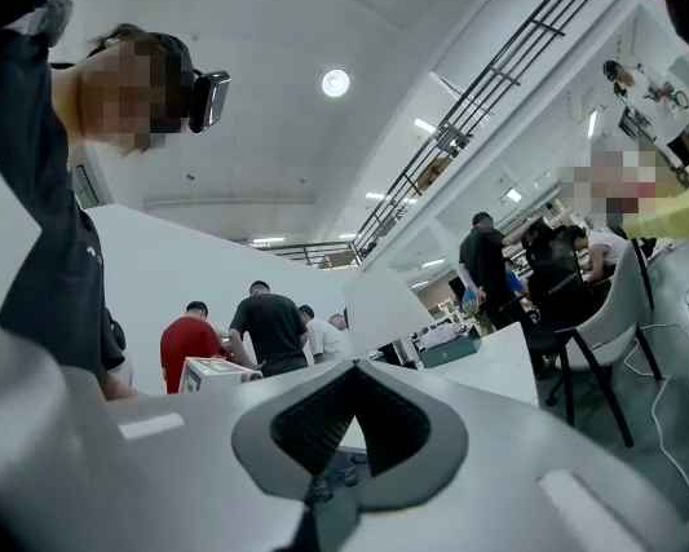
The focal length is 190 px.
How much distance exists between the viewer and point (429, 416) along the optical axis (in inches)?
2.25

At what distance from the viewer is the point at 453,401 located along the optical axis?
6.2 centimetres

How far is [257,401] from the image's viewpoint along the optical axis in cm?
6.6

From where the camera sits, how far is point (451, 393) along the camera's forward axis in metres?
0.07
